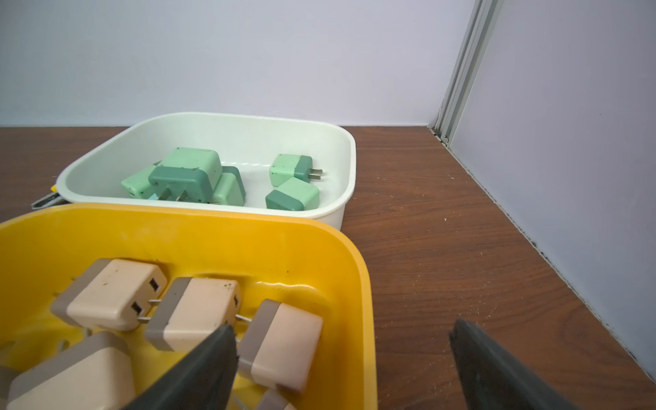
1. Please say distance from gripper finger tip until the yellow bin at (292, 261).
roughly 3.8 inches
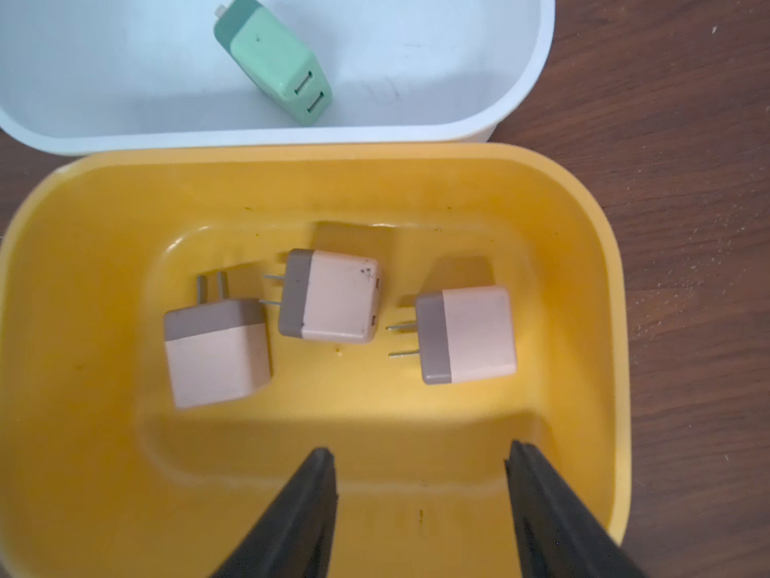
2. Please say distance from gripper finger tip until the teal plug.
roughly 7.2 inches
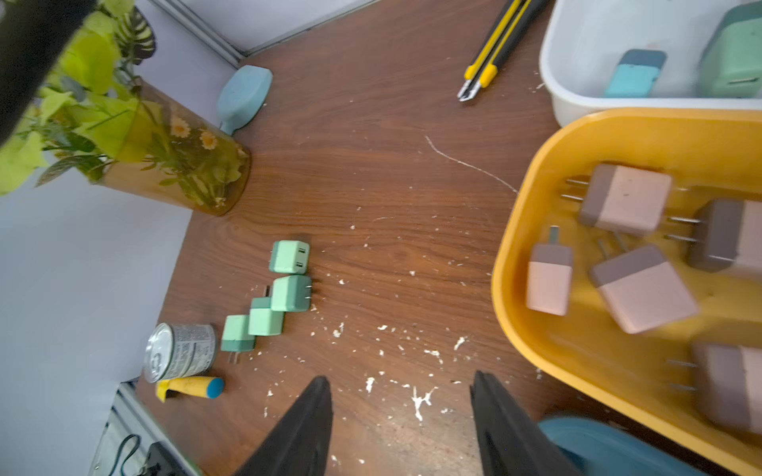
3. Please say distance from gripper finger tip until the yellow bin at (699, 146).
roughly 9.0 inches
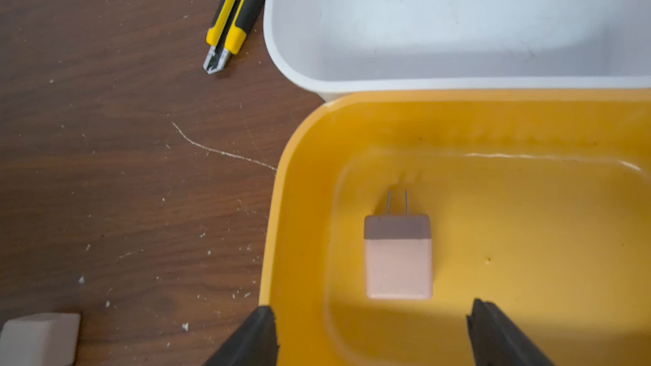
4. Please say distance from gripper finger tip until the yellow bin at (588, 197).
roughly 6.9 inches
